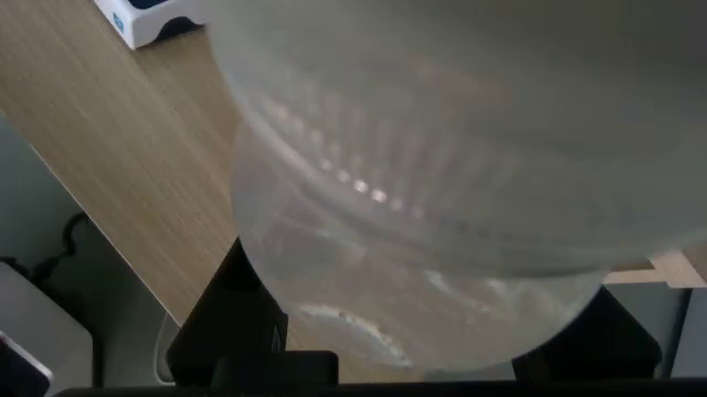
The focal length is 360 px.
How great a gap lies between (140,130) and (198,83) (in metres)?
0.09

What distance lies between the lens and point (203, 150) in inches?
16.19

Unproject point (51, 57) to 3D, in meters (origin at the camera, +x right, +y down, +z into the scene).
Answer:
(-0.312, -0.144, 0.370)

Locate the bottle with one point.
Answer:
(443, 165)

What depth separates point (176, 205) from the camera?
1.247 ft

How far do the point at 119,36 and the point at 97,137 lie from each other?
12.9 cm

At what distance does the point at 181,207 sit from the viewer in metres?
0.38

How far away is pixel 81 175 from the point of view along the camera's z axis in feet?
1.15

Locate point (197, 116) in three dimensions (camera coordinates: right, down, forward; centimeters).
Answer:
(-18.2, -9.4, 42.0)

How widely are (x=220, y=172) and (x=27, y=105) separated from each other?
188mm

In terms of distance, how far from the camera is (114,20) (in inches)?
15.66

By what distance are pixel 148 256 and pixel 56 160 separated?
0.414 feet

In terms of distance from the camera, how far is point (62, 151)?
349mm

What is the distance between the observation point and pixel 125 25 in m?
0.39

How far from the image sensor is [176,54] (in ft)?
1.41
